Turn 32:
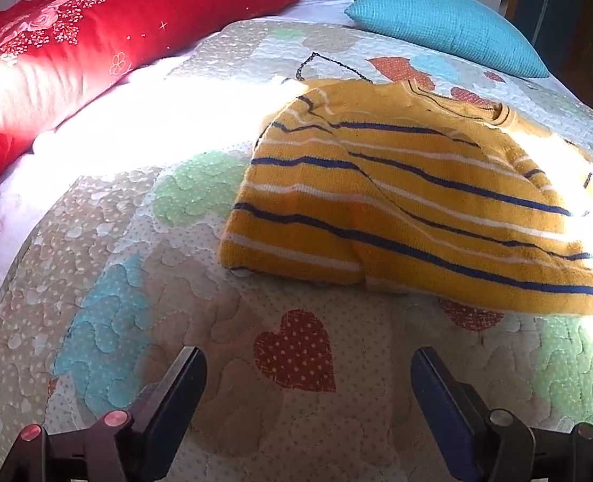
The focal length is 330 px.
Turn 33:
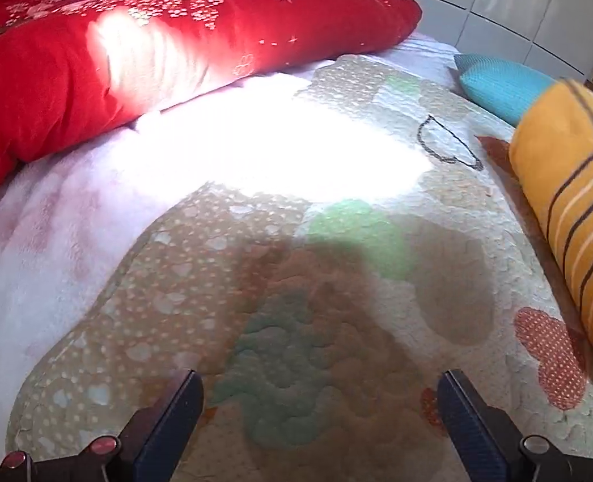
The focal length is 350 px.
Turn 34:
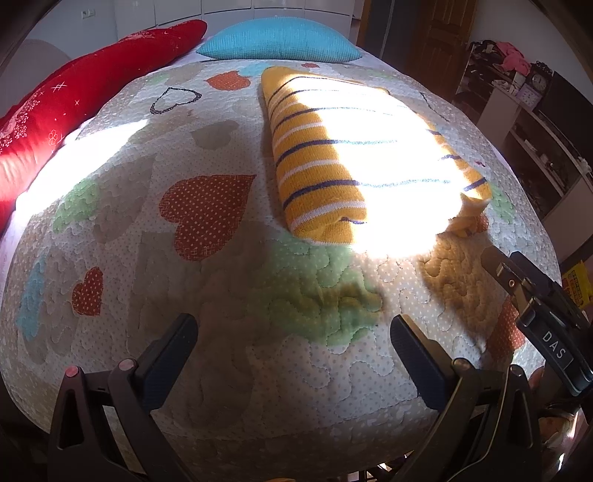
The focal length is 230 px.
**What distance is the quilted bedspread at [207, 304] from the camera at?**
Approximately 14 centimetres.

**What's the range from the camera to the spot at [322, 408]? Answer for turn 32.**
Estimated at 14 centimetres.

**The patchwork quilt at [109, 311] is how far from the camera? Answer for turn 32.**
It's roughly 16 centimetres from the lens.

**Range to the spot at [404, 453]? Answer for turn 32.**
About 12 centimetres.

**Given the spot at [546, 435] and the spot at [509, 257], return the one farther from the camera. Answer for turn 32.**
I'd go with the spot at [509, 257].

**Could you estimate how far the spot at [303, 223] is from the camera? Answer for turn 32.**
It's roughly 18 centimetres from the lens.

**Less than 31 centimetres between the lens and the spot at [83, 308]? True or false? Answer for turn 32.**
True.

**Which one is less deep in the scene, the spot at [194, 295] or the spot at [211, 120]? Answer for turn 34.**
The spot at [194, 295] is closest.

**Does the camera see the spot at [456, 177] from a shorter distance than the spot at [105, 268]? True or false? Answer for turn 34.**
False.

